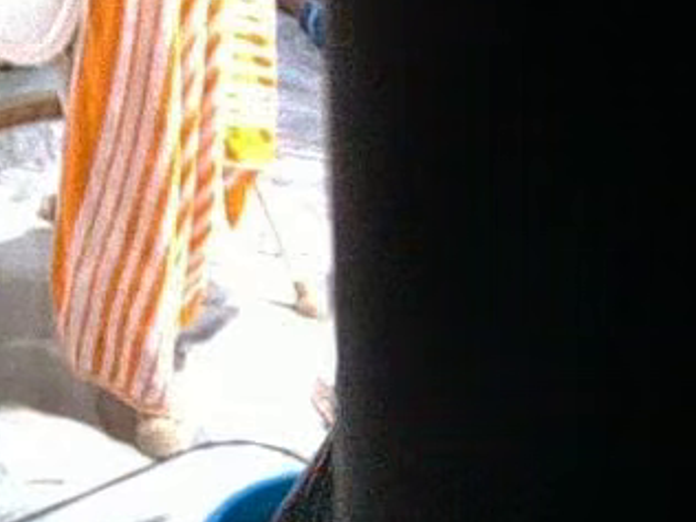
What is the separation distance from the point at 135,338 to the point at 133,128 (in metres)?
0.294

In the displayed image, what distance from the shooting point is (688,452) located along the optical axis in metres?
0.055

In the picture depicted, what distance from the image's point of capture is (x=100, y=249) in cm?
126.9

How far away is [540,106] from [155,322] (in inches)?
50.10

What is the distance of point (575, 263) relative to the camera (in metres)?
0.054

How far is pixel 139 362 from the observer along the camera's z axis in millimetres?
1298

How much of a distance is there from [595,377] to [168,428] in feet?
4.405

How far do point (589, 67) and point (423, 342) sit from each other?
0.020 meters

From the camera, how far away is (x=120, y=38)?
1.173 metres

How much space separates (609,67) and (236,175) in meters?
1.425

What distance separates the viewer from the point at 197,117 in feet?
4.178

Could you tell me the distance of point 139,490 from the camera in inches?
49.23

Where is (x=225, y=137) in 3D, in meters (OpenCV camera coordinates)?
(-0.183, -0.188, 1.387)

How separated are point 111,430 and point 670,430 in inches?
53.90

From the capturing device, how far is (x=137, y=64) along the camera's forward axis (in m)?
1.185

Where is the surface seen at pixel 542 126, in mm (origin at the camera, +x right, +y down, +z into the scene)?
(12, -8, 52)

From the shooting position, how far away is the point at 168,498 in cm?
124.4

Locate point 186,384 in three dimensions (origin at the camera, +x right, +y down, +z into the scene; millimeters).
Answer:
(-259, 200, 1476)
